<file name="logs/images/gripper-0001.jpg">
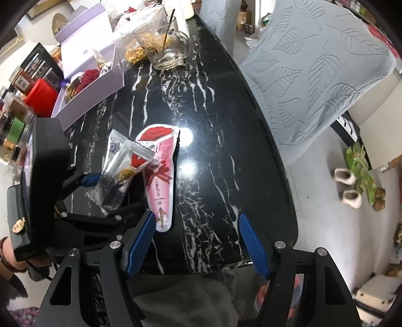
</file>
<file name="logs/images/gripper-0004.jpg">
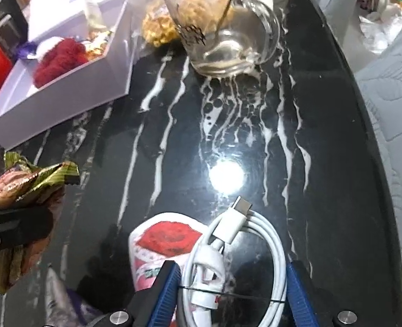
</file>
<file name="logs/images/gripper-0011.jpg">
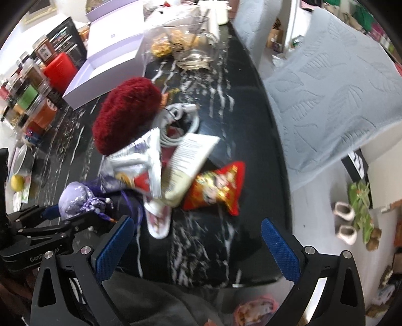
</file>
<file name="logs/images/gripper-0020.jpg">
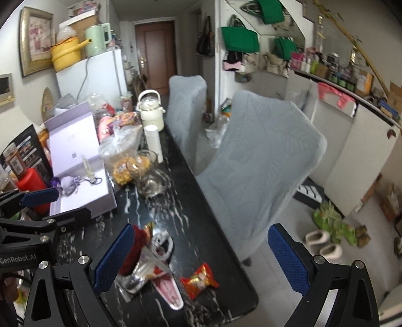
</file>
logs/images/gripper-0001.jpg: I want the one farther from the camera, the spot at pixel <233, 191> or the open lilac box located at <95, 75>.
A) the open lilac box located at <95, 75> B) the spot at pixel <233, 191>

A

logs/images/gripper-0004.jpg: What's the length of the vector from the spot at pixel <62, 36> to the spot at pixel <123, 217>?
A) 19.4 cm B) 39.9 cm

B

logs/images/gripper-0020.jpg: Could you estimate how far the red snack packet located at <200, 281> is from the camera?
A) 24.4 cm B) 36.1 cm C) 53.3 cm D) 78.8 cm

A

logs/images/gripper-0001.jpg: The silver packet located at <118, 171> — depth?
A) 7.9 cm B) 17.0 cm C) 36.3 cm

B

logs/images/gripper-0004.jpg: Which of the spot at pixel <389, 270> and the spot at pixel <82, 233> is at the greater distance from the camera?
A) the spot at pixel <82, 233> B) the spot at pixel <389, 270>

A

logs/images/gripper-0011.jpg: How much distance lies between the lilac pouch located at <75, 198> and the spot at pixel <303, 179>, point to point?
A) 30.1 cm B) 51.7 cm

B

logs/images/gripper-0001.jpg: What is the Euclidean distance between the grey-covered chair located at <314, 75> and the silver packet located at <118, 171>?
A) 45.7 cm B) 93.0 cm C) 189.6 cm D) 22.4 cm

A

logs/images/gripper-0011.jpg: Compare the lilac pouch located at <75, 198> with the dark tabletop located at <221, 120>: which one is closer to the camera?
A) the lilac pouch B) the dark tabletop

A

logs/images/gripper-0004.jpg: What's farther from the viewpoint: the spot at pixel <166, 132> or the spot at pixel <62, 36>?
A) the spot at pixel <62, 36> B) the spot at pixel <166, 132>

A

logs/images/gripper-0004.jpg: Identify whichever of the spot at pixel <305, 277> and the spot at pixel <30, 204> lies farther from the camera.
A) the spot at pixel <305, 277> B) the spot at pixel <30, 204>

B

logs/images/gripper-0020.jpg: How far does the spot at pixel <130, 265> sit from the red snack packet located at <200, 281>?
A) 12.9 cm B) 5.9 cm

A

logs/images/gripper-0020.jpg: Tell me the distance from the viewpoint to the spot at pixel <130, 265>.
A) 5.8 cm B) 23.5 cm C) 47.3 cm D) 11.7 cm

B

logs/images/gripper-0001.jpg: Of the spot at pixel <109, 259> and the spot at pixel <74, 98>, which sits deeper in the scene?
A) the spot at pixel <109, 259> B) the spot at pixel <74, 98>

B

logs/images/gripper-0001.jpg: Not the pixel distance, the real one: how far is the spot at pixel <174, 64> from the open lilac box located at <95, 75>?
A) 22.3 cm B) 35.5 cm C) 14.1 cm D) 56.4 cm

A

